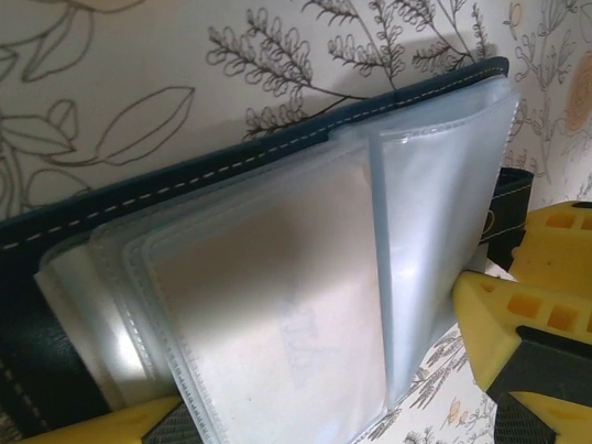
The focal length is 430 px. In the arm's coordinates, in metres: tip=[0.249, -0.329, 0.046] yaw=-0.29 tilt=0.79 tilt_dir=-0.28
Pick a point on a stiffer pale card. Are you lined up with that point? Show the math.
Stiffer pale card: pixel (271, 311)
Where the gripper would land if it went straight down: (293, 373)
Offset right in the picture ≈ -0.005 m
Offset up in the picture ≈ 0.020 m
Picture right, in the arm's axes = (cos(yaw), sin(yaw)) = (cos(-0.29), sin(-0.29)) = (0.958, -0.286)
Picture up, in the arm's axes = (-sin(yaw), cos(yaw)) = (0.286, 0.958)
Move = offset right × picture right + offset up × picture up = -0.005 × (0.958, -0.286) + 0.020 × (0.286, 0.958) = (0.001, 0.021) m
Target = tip + move = (0.249, -0.329) + (0.001, 0.021) = (0.250, -0.308) m
Length of the move = √(0.001² + 0.021²) = 0.021 m
Lined up (within 0.02 m)? 0.021 ≥ 0.02, so no
